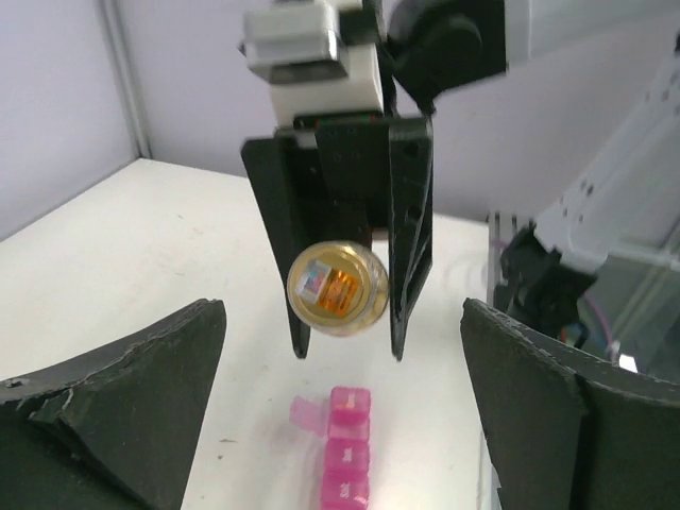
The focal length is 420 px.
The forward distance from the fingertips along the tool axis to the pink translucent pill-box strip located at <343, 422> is 5.0 centimeters.
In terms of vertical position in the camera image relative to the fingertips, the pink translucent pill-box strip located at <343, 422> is further down.
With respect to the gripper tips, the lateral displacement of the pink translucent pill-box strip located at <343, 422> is 0.2 centimeters right.
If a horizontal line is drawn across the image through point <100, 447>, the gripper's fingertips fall above it.
